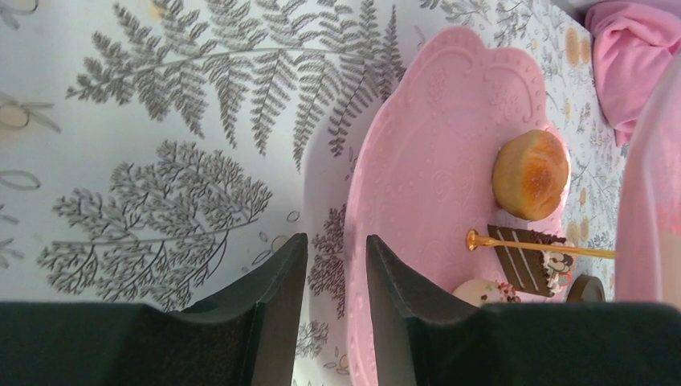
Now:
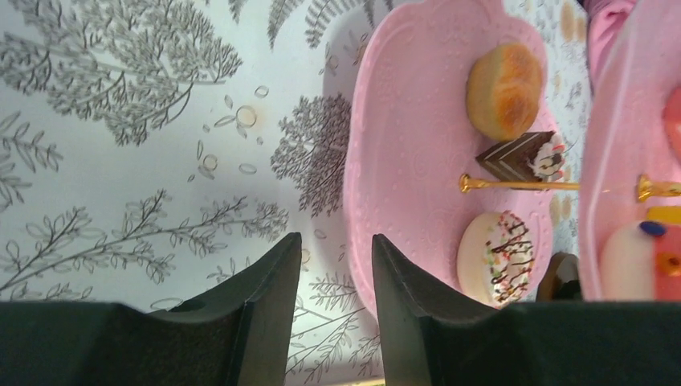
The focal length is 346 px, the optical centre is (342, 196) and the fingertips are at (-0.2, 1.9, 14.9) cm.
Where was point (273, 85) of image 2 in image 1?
[303, 206]
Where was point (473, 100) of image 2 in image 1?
[502, 162]
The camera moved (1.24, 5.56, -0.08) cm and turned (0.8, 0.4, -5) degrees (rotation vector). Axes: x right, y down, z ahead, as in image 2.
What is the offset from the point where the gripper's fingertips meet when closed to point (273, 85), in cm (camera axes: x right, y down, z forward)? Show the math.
Same point in image 1: (303, 206)
Lens distortion: small
Without the rotation = (303, 206) rotated by (-0.8, -0.4, 5) degrees = (300, 207)
Parallax in y = 207 − 85 = 122 px
Pixels from centre = 207 − 196 = 11 px
Depth = (focal length × move down − pixels from centre × move ahead) / parallax = (346 × 5.56 − 11 × (-0.08)) / 122 = (1923.76 − (-0.88)) / 122 = 1924.64 / 122 = 15.8 cm
Right of the camera = (x − centre x) × depth / focal length = (273 − 342) × 15.8 / 346 = -3.2 cm
Down from the camera = (y − centre y) × depth / focal length = (85 − 196) × 15.8 / 346 = -5.1 cm
From the fingertips = (right, down, depth) − fingertips = (-3.2, -5.1, 15.8) − (-0.2, 1.9, 14.9) = (-3.0, -7.0, 0.9) cm
Between the fingers? no
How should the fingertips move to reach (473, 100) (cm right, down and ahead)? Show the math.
Same point in image 1: (502, 162)
Lens distortion: small
Without the rotation = (502, 162) rotated by (-0.8, -0.4, 5) degrees = (501, 181)
Parallax in y = 181 − 100 = 81 px
Pixels from centre = 181 − 196 = -15 px
Depth = (focal length × move down − pixels from centre × move ahead) / parallax = (346 × 5.56 − (-15) × (-0.08)) / 81 = (1923.76 − 1.2) / 81 = 1922.56 / 81 = 23.7 cm
Right of the camera = (x − centre x) × depth / focal length = (473 − 342) × 23.7 / 346 = 9.0 cm
Down from the camera = (y − centre y) × depth / focal length = (100 − 196) × 23.7 / 346 = -6.6 cm
From the fingertips = (right, down, depth) − fingertips = (9.0, -6.6, 23.7) − (-0.2, 1.9, 14.9) = (9.2, -8.5, 8.8) cm
Between the fingers? no
